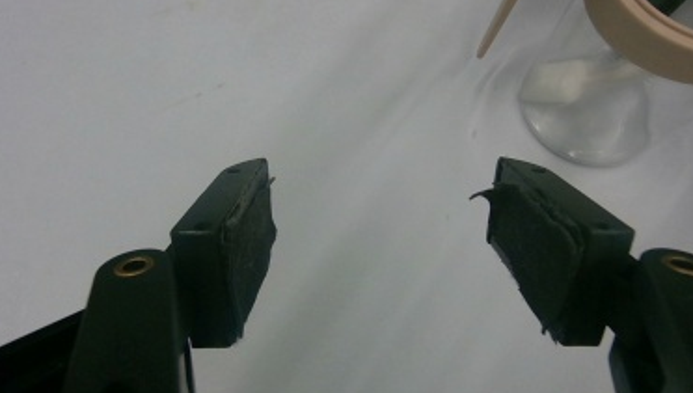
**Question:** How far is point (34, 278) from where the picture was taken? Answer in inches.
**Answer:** Point (34, 278) sits about 8 inches away.

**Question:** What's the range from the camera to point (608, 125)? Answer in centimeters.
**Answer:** It's 23 centimeters away.

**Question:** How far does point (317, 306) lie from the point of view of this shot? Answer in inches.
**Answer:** Estimated at 8 inches.

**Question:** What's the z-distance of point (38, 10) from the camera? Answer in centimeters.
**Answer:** I'd say 28 centimeters.

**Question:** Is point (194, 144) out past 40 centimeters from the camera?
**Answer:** no

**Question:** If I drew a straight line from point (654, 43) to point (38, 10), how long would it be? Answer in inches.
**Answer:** My estimate is 14 inches.

